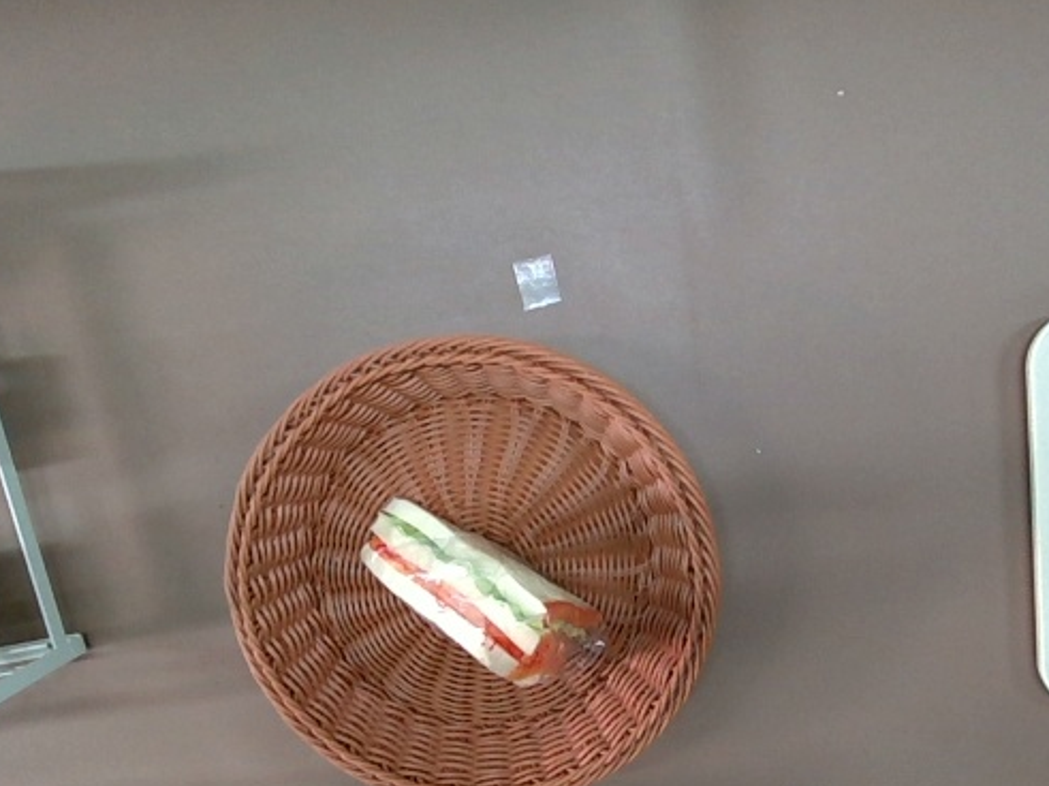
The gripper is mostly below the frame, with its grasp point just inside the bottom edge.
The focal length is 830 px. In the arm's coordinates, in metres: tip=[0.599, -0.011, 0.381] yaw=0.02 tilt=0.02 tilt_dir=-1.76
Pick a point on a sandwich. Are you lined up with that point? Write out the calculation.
Sandwich: at (477, 592)
Spot straight below the gripper: (578, 476)
Error right in the picture ≈ -0.054 m
Error up in the picture ≈ -0.050 m
Picture right, in the arm's axes = (cos(yaw), sin(yaw)) = (cos(0.02), sin(0.02)) = (1.000, 0.020)
Picture up, in the arm's axes = (-sin(yaw), cos(yaw)) = (-0.020, 1.000)
Move = error right × picture right + error up × picture up = -0.054 × (1.000, 0.020) + (-0.050) × (-0.020, 1.000) = (-0.053, -0.051) m
Target = tip + move = (0.599, -0.011) + (-0.053, -0.051) = (0.546, -0.062) m
Distance to move = √((-0.053)² + (-0.051)²) = 0.074 m
Lined up (within 0.02 m)? 0.074 ≥ 0.02, so no
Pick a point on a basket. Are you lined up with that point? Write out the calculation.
Basket: at (464, 780)
Spot straight below the gripper: (578, 476)
Error right in the picture ≈ -0.074 m
Error up in the picture ≈ -0.192 m
Picture right, in the arm's axes = (cos(yaw), sin(yaw)) = (cos(0.02), sin(0.02)) = (1.000, 0.020)
Picture up, in the arm's axes = (-sin(yaw), cos(yaw)) = (-0.020, 1.000)
Move = error right × picture right + error up × picture up = -0.074 × (1.000, 0.020) + (-0.192) × (-0.020, 1.000) = (-0.070, -0.193) m
Target = tip + move = (0.599, -0.011) + (-0.070, -0.193) = (0.529, -0.204) m
Distance to move = √((-0.070)² + (-0.193)²) = 0.205 m
Lined up (within 0.02 m)? 0.205 ≥ 0.02, so no
